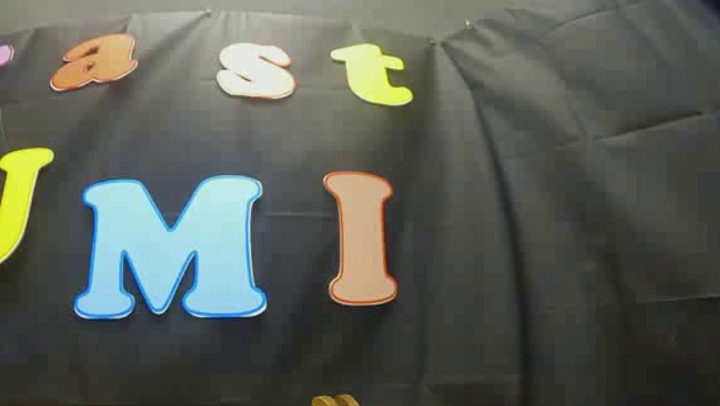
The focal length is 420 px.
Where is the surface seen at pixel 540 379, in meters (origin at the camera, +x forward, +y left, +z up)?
(0.658, -0.376, -0.336)

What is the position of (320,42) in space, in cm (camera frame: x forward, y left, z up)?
(114.4, 7.6, 56.1)

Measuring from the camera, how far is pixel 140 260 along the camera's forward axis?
0.662 meters

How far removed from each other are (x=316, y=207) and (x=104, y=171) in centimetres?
45.8

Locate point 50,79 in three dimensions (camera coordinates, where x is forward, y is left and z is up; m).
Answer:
(0.791, 0.735, 0.445)

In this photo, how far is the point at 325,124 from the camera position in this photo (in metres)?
0.975

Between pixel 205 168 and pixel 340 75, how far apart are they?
51.0cm

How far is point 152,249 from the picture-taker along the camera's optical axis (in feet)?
2.236

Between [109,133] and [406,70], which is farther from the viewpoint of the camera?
[406,70]

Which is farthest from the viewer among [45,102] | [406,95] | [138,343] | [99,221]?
[406,95]

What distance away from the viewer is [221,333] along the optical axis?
662mm

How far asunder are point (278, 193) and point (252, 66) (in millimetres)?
452

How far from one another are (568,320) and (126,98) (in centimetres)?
109.5

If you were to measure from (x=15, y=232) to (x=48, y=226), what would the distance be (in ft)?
0.236

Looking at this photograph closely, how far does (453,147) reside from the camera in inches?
40.66

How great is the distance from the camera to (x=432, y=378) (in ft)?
2.547

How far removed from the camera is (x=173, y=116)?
850 millimetres

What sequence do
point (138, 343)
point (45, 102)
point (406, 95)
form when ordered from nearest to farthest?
point (138, 343)
point (45, 102)
point (406, 95)

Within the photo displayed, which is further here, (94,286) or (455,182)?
(455,182)

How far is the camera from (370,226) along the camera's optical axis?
0.879 m

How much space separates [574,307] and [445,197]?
0.412 meters

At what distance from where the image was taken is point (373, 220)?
2.913ft

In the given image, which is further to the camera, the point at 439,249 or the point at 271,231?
the point at 439,249
